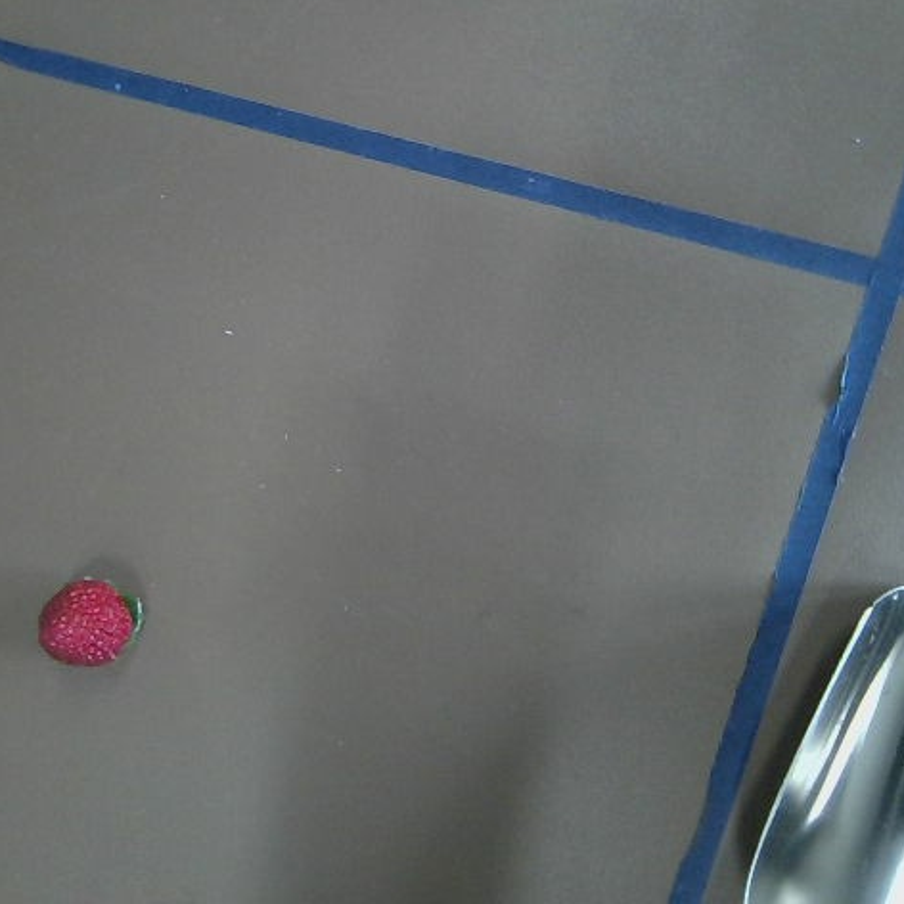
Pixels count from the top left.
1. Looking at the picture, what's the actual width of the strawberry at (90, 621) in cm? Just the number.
3.0
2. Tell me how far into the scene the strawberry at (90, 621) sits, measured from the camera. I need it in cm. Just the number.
31.1
